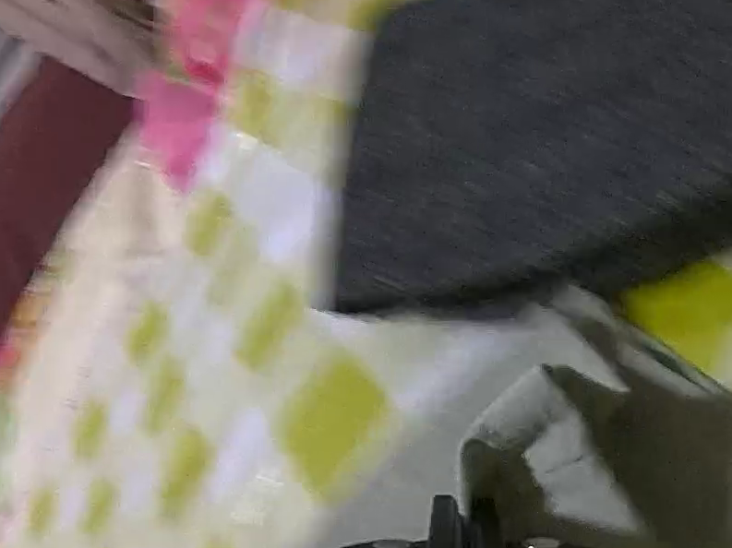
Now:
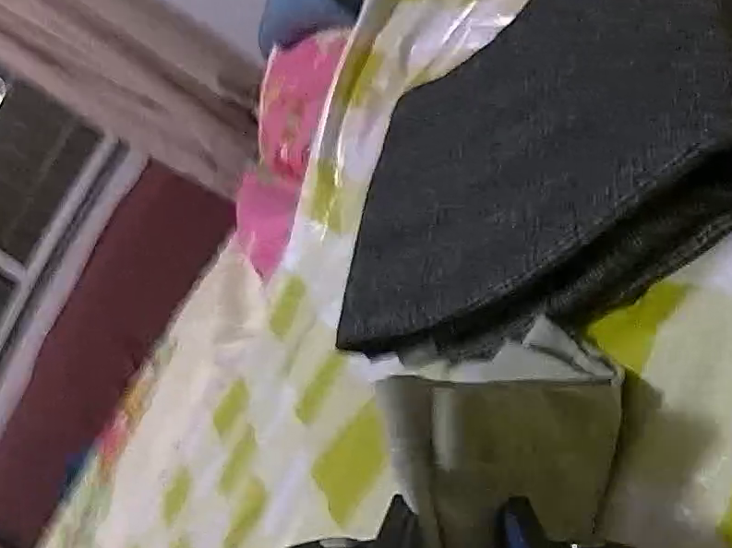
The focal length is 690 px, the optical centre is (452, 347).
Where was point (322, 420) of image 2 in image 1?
[275, 367]
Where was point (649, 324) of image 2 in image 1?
[712, 316]
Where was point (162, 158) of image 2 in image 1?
[55, 53]
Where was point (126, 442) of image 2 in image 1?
[26, 363]
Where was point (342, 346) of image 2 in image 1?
[330, 303]
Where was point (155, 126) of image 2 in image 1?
[49, 21]
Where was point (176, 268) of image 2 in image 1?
[65, 166]
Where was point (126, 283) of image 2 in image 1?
[13, 184]
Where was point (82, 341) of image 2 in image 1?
out of view
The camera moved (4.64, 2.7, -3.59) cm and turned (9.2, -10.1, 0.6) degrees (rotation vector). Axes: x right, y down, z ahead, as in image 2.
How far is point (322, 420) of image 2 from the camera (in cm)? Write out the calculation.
Same point in image 1: (275, 367)
Lens distortion: small
Corrected for the turn = (275, 367) rotated by (-9.2, 10.1, -0.6) degrees = (399, 479)
Shift in x = 399 − 322 = 77 px
Pixels from centre = 399 − 452 = -53 px
Depth = (focal length × move right − pixels from centre × move ahead) / shift = (690 × 4.64 − (-53) × (-3.59)) / 77 = (3201.6 − 190.27) / 77 = 3011.33 / 77 = 39.1 cm
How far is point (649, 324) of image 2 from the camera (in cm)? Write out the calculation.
Same point in image 1: (712, 316)
Lens distortion: too large to triangulate
Depth by eye ≈ 20.9 cm
